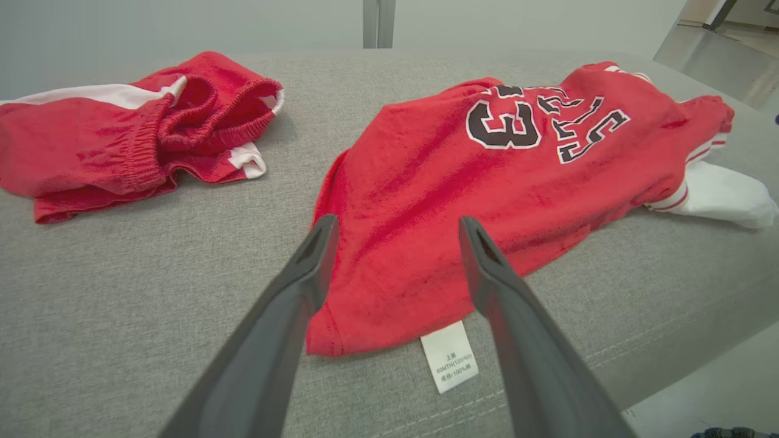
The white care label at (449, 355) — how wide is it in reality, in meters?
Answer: 0.026 meters
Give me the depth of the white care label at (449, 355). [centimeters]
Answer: 16.6 centimeters
